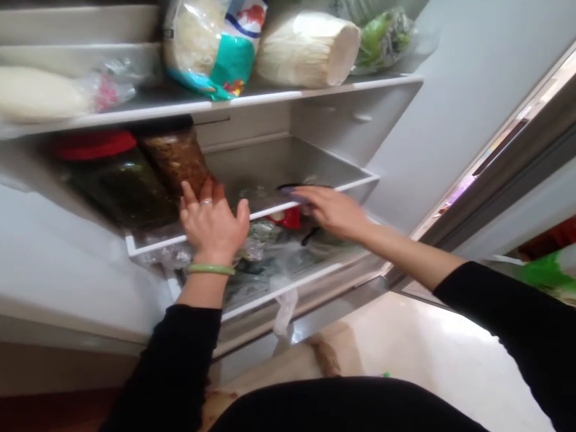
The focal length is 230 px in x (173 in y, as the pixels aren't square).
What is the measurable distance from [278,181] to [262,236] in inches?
10.60

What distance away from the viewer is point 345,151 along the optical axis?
0.53 m

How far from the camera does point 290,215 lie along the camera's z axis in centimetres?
55.1

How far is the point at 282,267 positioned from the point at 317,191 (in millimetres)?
269

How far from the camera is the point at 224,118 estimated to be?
55.2 centimetres

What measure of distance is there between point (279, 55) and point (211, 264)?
1.087 ft

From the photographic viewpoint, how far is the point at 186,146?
330 mm

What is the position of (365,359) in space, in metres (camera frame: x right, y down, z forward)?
(0.419, 1.024, 1.218)

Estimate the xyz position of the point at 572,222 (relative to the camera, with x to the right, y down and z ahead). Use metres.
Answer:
(0.382, 0.011, 0.306)

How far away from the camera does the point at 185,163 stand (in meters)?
0.35

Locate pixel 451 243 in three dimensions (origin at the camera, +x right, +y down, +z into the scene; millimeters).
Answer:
(313, 69, 436)

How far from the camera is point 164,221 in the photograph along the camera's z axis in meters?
0.35

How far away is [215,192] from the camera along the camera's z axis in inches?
14.39

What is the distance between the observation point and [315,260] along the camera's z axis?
0.56 metres

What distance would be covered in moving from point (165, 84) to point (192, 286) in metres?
0.34

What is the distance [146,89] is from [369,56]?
29.0 centimetres

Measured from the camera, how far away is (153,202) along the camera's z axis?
0.31 metres

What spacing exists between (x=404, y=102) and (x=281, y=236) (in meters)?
0.44
